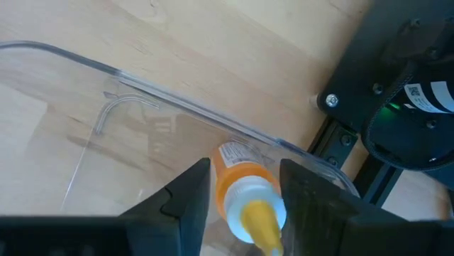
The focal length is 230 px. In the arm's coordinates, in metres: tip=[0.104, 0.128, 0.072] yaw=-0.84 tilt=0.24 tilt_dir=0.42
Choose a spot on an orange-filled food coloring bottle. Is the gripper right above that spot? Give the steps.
Orange-filled food coloring bottle: at (241, 177)
Going straight down, the gripper lands at: (244, 160)
Gap right in the image ≈ -0.003 m
Gap up in the image ≈ -0.006 m
Image right, in the arm's axes = (cos(yaw), sin(yaw)) = (cos(-0.84), sin(-0.84)) = (0.667, -0.745)
Image up, in the arm's axes = (-sin(yaw), cos(yaw)) = (0.745, 0.667)
Move = gap right × image right + gap up × image up = -0.003 × (0.667, -0.745) + (-0.006) × (0.745, 0.667) = (-0.006, -0.002) m
Target = tip + move = (0.104, 0.128) + (-0.006, -0.002) = (0.098, 0.126) m
Distance to move = √((-0.006)² + (-0.002)²) = 0.006 m
Lined up (within 0.02 m)? 0.006 < 0.02, so yes
